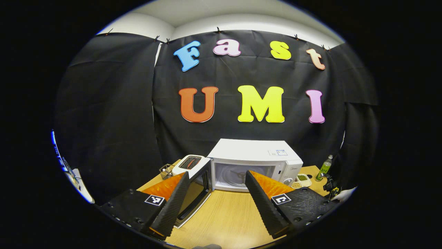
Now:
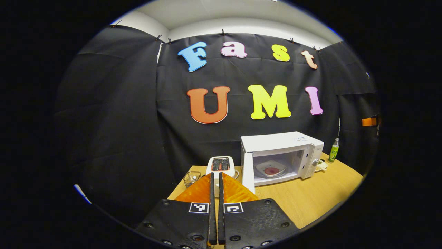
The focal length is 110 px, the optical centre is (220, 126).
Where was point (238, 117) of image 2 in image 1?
[225, 118]
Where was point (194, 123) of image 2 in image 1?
[183, 120]
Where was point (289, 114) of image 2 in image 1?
[282, 120]
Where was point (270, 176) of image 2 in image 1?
[237, 184]
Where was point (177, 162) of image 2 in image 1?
[168, 154]
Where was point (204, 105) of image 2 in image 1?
[192, 104]
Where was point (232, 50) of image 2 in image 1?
[225, 48]
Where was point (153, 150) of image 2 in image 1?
[147, 142]
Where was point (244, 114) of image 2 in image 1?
[231, 116]
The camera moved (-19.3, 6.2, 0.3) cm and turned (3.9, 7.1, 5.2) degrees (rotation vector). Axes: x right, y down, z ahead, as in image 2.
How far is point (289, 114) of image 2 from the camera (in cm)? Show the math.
Match in image 1: (282, 120)
Lens distortion: too large to triangulate
Estimated depth: about 73.2 cm
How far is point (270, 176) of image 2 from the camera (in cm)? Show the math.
Match in image 1: (237, 184)
Lens distortion: too large to triangulate
Estimated depth: about 45.2 cm
